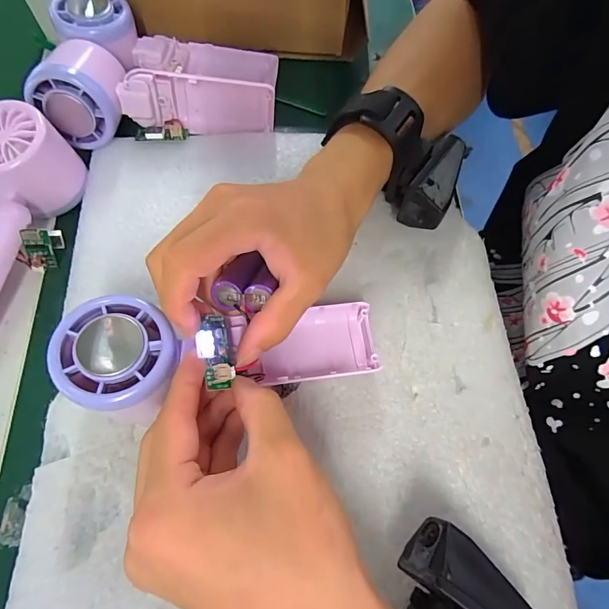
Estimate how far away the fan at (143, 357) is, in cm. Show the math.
Endpoints: (46, 357), (380, 365)
Physical size ≈ 17.6 cm
Size in pixels = √((380 - 46)² + (365 - 357)²) = 334 px
Focal length ≈ 400 px
Depth = focal length · physical size / size in pixels = 400 · 17.6 / 334 = 21.1 cm
